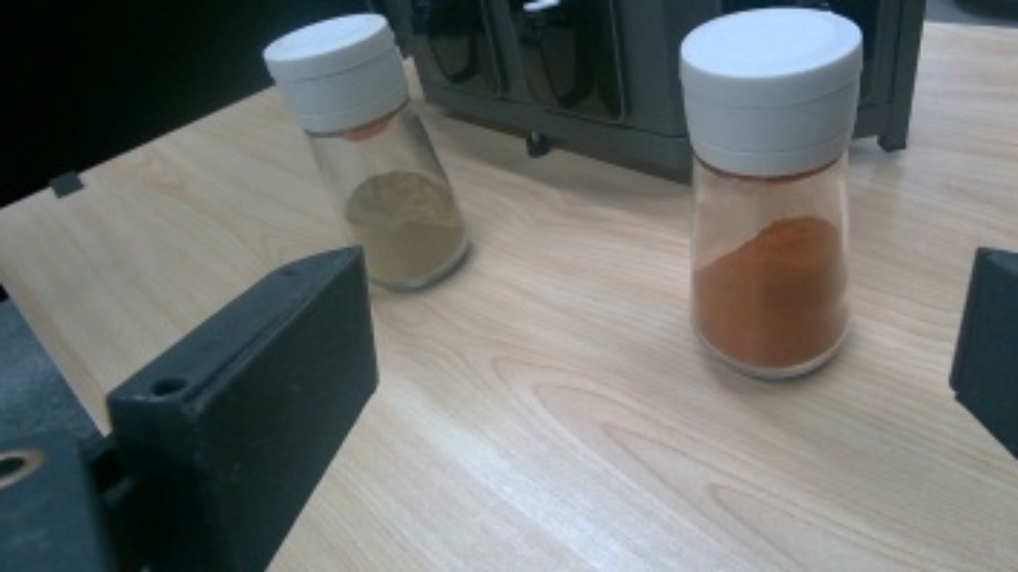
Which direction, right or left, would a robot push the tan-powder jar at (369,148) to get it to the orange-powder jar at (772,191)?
right

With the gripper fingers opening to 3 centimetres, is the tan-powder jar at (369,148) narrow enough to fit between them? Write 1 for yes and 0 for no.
0

